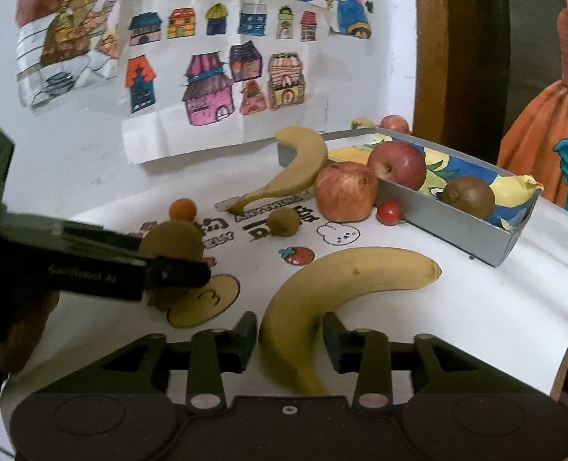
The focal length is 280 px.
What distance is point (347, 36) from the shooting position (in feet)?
1.54

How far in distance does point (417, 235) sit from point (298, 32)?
0.40m

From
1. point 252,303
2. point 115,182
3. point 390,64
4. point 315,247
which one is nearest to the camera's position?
point 252,303

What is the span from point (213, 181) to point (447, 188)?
304 mm

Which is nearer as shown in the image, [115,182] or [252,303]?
[252,303]

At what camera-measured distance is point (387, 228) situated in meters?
0.27

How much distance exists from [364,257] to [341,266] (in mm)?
18

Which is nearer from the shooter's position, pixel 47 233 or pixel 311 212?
pixel 47 233

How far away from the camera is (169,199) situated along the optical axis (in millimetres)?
354

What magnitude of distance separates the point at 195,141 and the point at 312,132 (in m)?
0.17

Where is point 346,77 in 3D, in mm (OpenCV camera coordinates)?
(125, -316, 515)

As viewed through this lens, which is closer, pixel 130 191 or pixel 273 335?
pixel 273 335

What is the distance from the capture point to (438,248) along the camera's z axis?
0.24 metres

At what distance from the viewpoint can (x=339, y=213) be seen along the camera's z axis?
26.9cm

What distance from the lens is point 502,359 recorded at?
5.22 inches

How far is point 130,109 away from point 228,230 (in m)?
0.23

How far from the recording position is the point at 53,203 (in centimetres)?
30.3

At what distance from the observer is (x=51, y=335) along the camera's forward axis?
0.533 feet

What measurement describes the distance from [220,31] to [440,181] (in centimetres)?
39.3

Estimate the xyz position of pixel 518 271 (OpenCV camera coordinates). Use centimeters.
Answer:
(22.2, 3.4, 20.0)

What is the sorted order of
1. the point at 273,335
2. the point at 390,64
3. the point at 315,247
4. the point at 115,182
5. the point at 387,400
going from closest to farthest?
the point at 387,400
the point at 273,335
the point at 315,247
the point at 115,182
the point at 390,64

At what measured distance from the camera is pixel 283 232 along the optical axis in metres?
0.26

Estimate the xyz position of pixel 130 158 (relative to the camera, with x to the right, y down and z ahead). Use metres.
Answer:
(-0.209, -0.101, 0.342)
